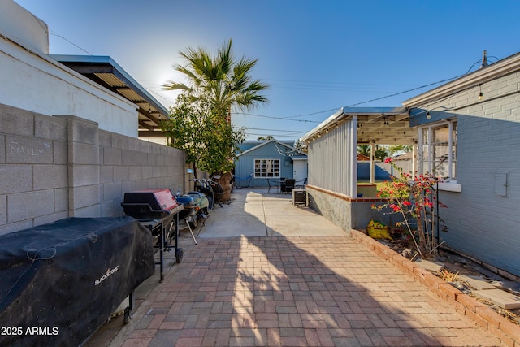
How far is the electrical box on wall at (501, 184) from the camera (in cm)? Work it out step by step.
Opposite edges: (500, 172), (500, 196)
Real size ~ 37.5 cm
Apparent size = 196 - 172 = 24 px
Focal length ~ 230 px
Depth = focal length * real size / apparent size = 230 * 37.5 / 24 = 359.4 cm
